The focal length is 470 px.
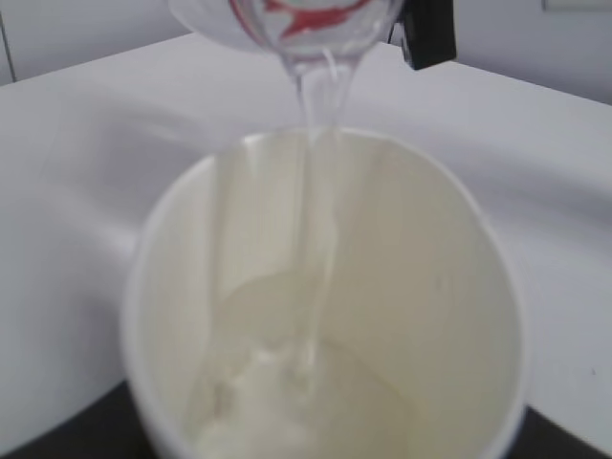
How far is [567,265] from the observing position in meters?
0.27

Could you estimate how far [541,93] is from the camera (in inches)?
21.03

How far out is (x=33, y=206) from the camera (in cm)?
25.4

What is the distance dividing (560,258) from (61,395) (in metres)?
0.26

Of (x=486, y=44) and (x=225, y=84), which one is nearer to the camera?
(x=225, y=84)

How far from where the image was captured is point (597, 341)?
225 millimetres

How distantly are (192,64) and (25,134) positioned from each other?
0.623ft

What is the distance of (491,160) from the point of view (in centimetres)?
37.4

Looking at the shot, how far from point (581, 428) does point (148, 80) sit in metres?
0.39

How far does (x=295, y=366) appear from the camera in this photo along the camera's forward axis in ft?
0.56

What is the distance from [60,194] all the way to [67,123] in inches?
3.53

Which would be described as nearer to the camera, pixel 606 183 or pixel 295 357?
pixel 295 357

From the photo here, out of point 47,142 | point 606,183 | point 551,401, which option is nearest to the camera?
point 551,401

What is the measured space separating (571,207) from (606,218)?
0.02 metres

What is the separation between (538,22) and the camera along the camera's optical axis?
1.760 ft

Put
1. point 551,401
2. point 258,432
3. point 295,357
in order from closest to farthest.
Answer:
point 258,432
point 295,357
point 551,401

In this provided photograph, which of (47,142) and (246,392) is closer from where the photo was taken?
(246,392)

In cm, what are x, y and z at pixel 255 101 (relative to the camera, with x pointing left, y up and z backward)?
(4.3, 9.7, -40.7)

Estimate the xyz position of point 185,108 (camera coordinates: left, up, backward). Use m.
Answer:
(0.096, 0.084, -0.378)

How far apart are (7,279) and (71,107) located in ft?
0.60

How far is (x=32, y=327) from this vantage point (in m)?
0.19

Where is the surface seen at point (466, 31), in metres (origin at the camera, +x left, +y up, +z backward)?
(-0.194, 0.222, -0.576)

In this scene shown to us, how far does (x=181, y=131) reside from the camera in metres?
0.34
